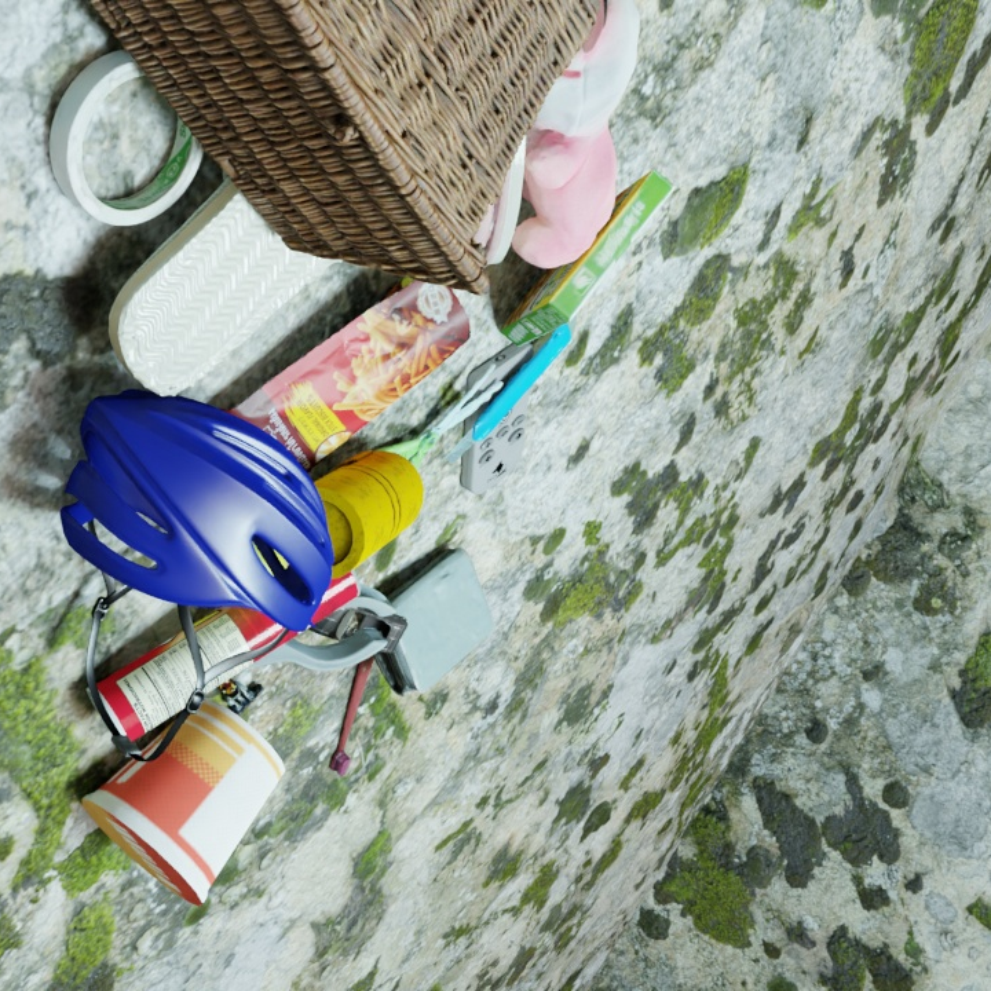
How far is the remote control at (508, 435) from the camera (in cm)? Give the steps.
Opposite edges: (498, 352), (489, 489)
Actual size across the view ≈ 12.6 cm
Size in pixels = √((498 - 489)² + (489 - 352)²) = 137 px
Focal length ≈ 1260 px
Distance from the camera = focal length · actual size / size in pixels = 1260 · 12.6 / 137 = 115.9 cm
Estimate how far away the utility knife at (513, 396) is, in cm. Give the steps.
Opposite edges: (566, 324), (452, 459)
Actual size across the view ≈ 15.6 cm
Size in pixels = √((566 - 452)² + (459 - 324)²) = 177 px
Distance from the camera = focal length · actual size / size in pixels = 1260 · 15.6 / 177 = 111.1 cm
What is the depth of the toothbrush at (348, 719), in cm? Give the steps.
Opposite edges: (365, 659), (337, 774)
Actual size across the view ≈ 11.8 cm
Size in pixels = √((365 - 337)² + (774 - 659)²) = 118 px
Distance from the camera = focal length · actual size / size in pixels = 1260 · 11.8 / 118 = 126.0 cm
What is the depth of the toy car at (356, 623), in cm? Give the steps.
Opposite edges: (314, 623), (401, 639)
Actual size across the view ≈ 7.8 cm
Size in pixels = √((401 - 314)² + (639 - 623)²) = 88 px
Distance from the camera = focal length · actual size / size in pixels = 1260 · 7.8 / 88 = 111.7 cm
